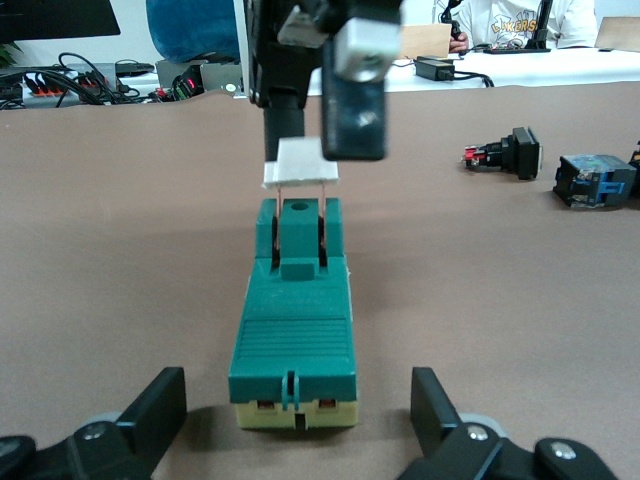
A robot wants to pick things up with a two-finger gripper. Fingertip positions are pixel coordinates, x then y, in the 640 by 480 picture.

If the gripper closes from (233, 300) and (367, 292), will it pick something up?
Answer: Yes

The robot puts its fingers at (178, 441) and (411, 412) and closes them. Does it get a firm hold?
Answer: No

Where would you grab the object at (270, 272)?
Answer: [[229, 308], [373, 304]]

